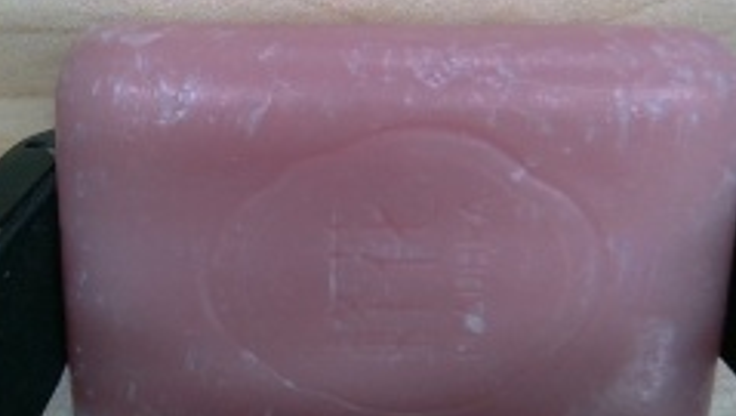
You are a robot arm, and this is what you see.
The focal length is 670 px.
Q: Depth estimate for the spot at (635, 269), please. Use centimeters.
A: 7.4 centimeters.
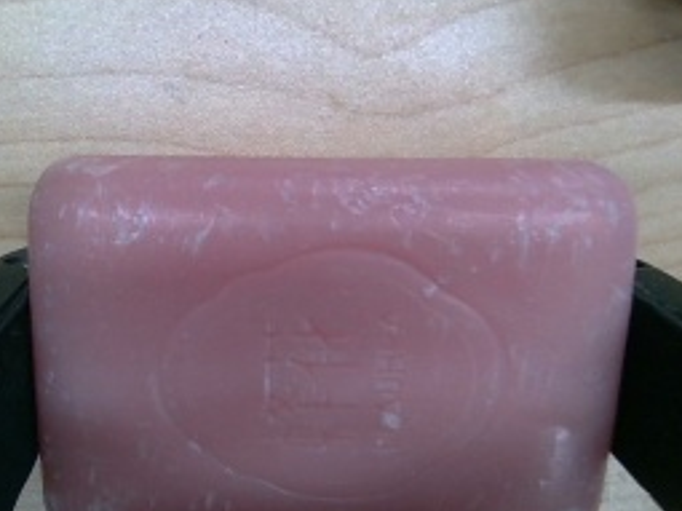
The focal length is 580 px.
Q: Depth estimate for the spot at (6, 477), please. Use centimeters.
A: 6.8 centimeters.
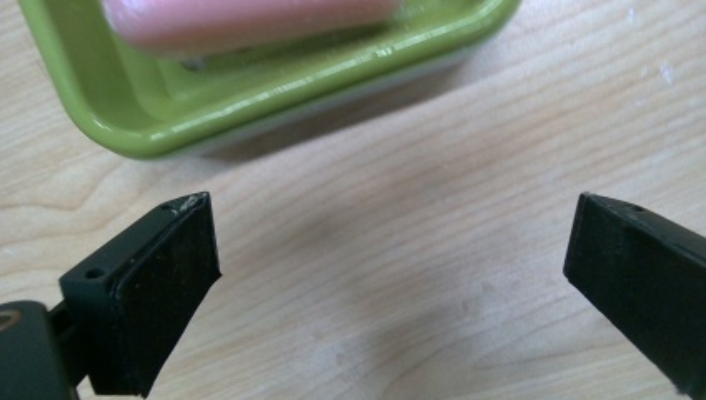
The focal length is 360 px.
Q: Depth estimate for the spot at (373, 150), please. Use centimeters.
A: 13.0 centimeters.
